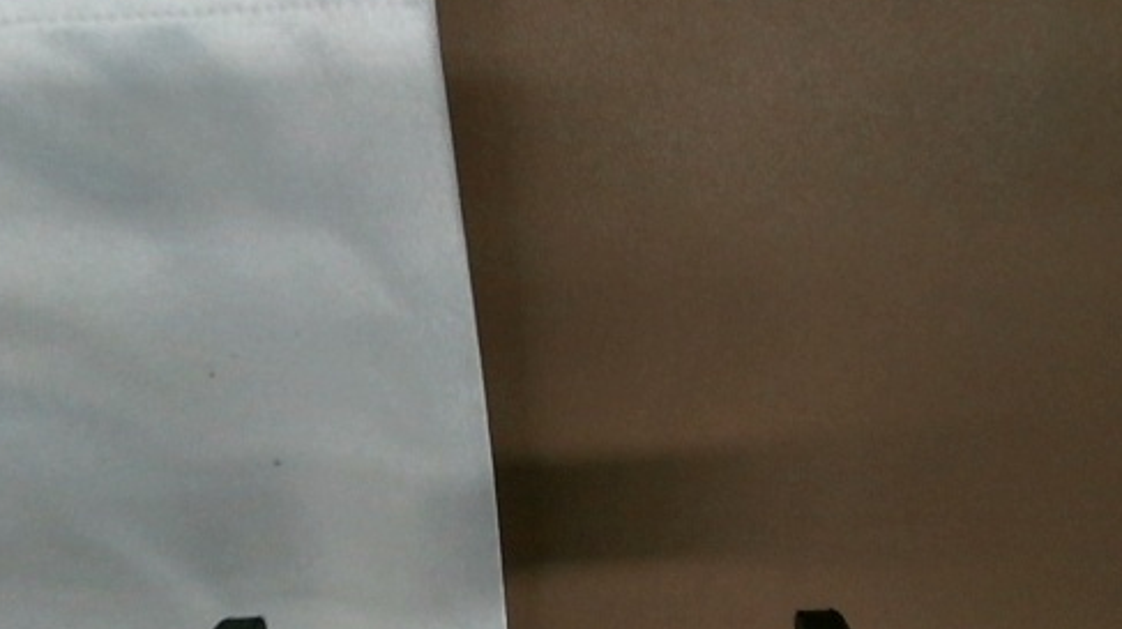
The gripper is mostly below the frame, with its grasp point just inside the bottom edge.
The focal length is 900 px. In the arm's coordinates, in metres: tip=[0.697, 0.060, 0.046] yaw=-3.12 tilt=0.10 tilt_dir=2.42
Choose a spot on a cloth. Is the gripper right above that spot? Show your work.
Cloth: at (167, 379)
Going straight down, the gripper lands at: (532, 519)
Offset right in the image ≈ -0.078 m
Offset up in the image ≈ 0.038 m
Image right, in the arm's axes = (cos(yaw), sin(yaw)) = (cos(-3.12), sin(-3.12)) = (-1.000, -0.022)
Image up, in the arm's axes = (-sin(yaw), cos(yaw)) = (0.022, -1.000)
Move = offset right × image right + offset up × image up = -0.078 × (-1.000, -0.022) + 0.038 × (0.022, -1.000) = (0.079, -0.036) m
Goal = tip + move = (0.697, 0.060) + (0.079, -0.036) = (0.776, 0.024) m
Distance to move = √(0.079² + (-0.036)²) = 0.087 m
Lined up (within 0.02 m)? 0.087 ≥ 0.02, so no
